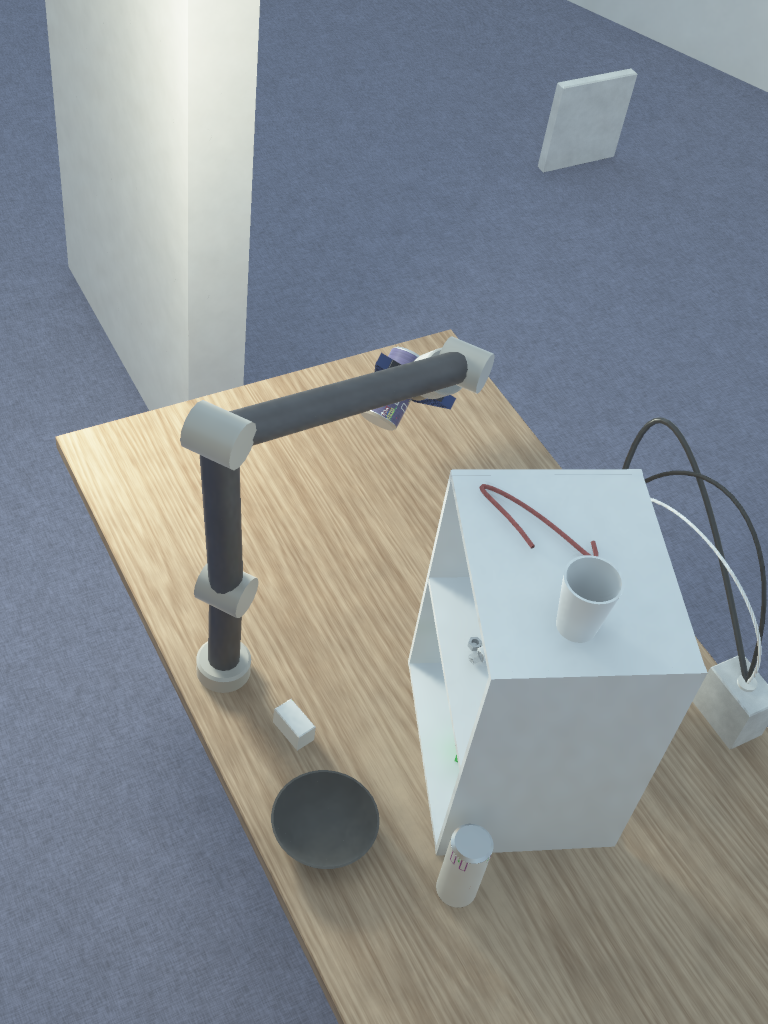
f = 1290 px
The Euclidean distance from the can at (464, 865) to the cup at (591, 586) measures 1.3 feet.
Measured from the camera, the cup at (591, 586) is 4.7 feet away.
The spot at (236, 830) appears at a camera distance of 8.4 feet.
